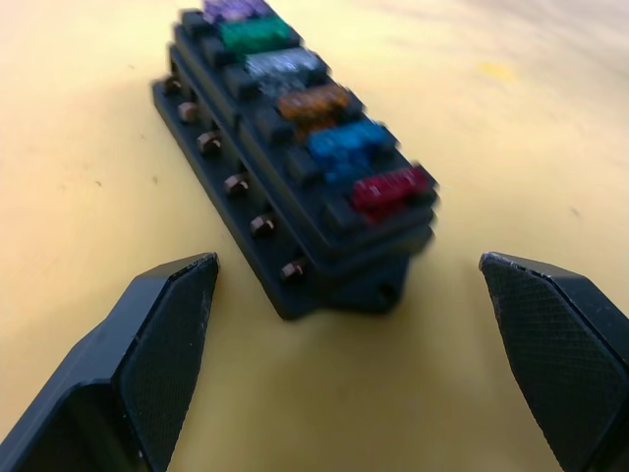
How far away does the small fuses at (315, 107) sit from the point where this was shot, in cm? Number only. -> 10.1
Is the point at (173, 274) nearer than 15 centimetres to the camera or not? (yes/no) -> yes
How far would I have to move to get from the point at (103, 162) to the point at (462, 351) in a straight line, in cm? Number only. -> 11.7
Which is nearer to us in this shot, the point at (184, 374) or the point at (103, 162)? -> point at (184, 374)
